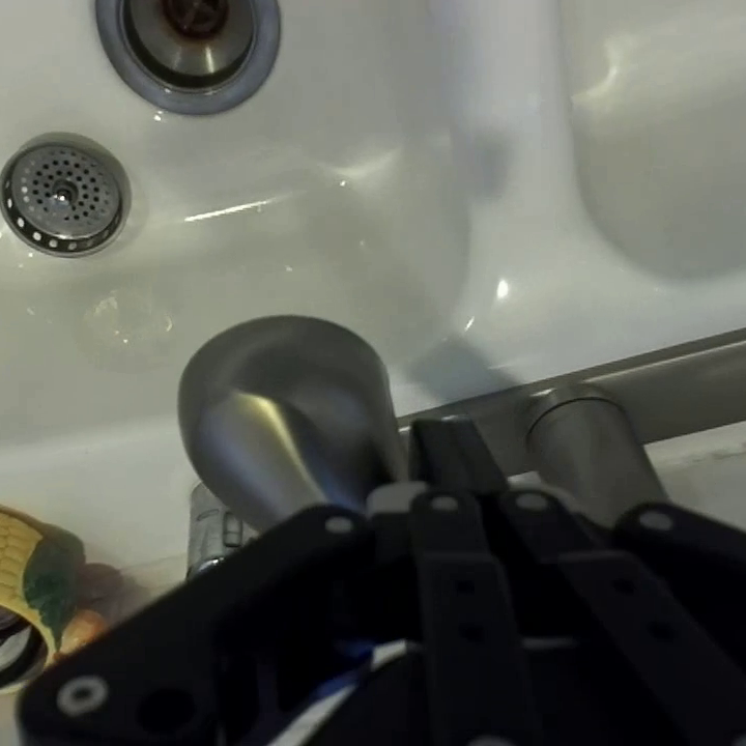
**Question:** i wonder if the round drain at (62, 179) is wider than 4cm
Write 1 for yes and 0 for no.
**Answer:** 1

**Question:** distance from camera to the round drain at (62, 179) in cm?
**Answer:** 52.4cm

